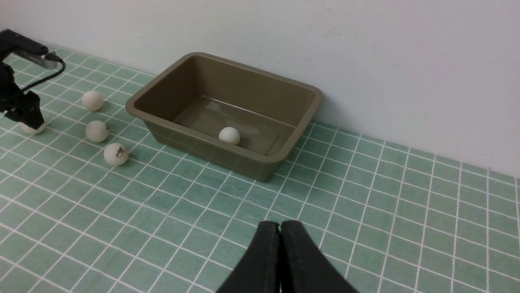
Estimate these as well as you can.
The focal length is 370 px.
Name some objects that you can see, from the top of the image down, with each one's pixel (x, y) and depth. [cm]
- white ball: [92, 100]; 75.1 cm
- brown storage bin: [185, 108]; 78.7 cm
- white ball: [96, 131]; 68.5 cm
- white ball: [230, 135]; 67.9 cm
- white ball: [115, 154]; 64.4 cm

